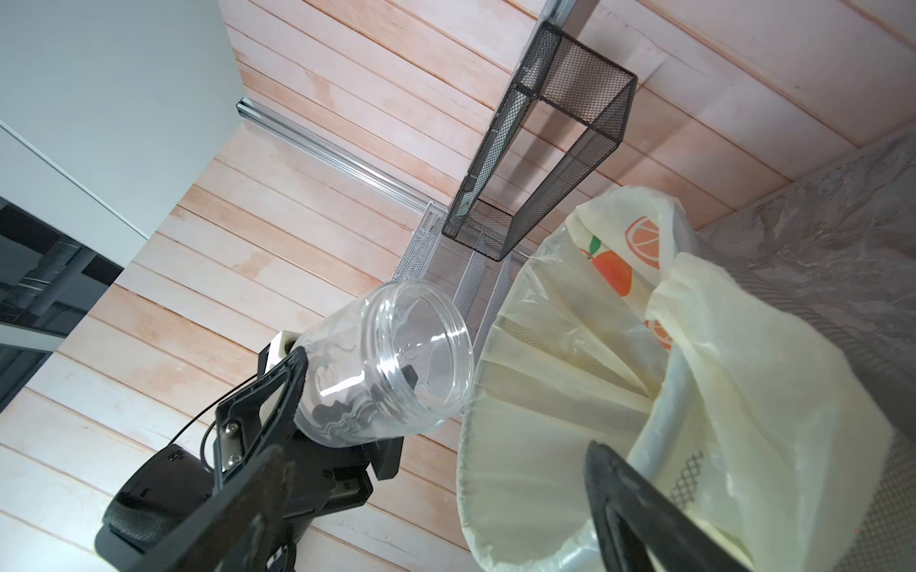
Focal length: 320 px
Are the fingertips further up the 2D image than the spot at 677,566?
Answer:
Yes.
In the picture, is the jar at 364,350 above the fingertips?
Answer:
Yes.
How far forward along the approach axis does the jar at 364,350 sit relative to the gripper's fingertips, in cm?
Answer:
6.9 cm along the approach axis.
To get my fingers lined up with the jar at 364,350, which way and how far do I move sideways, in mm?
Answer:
From here, 40 mm to the left.
